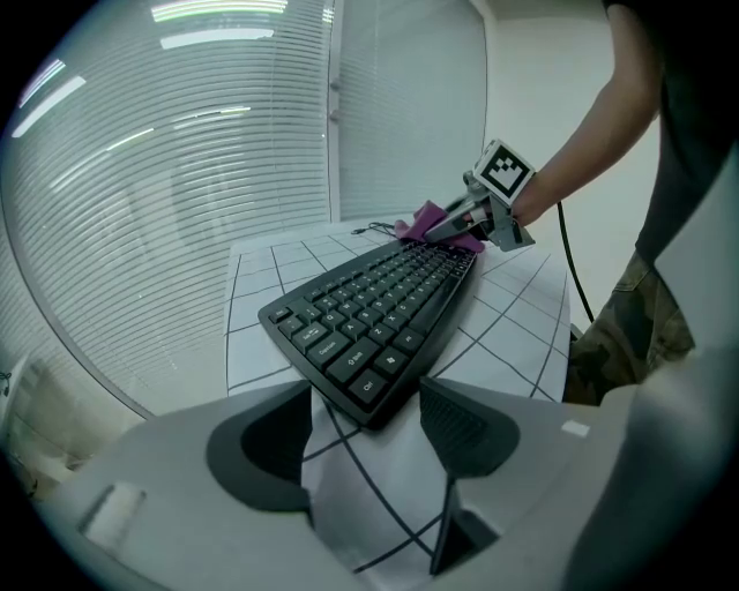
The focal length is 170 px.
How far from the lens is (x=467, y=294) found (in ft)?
0.641

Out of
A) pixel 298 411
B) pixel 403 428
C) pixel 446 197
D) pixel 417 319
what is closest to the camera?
pixel 298 411

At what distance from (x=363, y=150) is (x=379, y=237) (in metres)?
0.365

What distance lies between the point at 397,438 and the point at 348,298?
4.74 inches

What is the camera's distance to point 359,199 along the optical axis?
58.7 centimetres

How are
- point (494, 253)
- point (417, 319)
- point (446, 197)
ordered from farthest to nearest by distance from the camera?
1. point (446, 197)
2. point (494, 253)
3. point (417, 319)

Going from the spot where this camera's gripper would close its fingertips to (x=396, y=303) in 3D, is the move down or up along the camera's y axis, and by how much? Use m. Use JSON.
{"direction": "up", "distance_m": 0.046}

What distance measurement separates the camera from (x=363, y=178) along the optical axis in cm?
55.4

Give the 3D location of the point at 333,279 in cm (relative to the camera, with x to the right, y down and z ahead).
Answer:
(-4.1, -1.7, 19.1)

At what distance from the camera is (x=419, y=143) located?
60.3 cm

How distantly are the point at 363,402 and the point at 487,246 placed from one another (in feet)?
1.618

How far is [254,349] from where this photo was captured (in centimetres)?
13.6

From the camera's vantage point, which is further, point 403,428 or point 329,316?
point 329,316

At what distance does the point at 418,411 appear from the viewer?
0.324ft

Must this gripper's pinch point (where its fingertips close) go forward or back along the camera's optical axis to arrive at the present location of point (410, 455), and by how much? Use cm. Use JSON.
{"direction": "back", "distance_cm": 3.4}

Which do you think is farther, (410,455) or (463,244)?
(463,244)

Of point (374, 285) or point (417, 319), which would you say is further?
point (374, 285)

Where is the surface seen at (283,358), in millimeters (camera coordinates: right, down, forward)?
(-71, 52, 131)

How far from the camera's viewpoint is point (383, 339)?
0.125 metres

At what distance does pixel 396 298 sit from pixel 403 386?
0.085 metres

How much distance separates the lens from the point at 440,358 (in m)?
0.134

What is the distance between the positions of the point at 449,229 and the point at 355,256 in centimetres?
16.9

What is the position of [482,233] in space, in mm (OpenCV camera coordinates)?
(194, -107, 261)

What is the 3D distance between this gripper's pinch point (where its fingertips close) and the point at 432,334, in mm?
55

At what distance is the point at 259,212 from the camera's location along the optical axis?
16.50 inches

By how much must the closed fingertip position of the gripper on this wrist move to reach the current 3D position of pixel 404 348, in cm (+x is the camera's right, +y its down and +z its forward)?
(1.7, -1.6, 1.1)

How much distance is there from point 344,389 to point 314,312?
0.236ft
